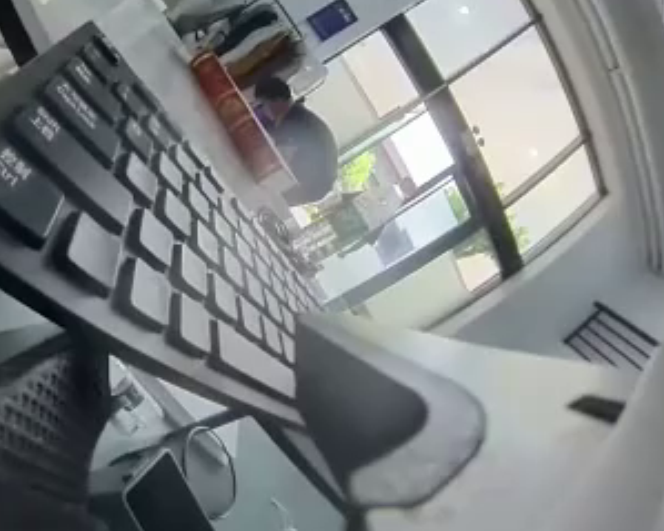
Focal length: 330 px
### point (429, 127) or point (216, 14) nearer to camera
point (216, 14)

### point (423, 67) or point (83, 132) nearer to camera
point (83, 132)

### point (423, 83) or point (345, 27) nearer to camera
point (345, 27)

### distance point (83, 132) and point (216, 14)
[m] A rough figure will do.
3.1

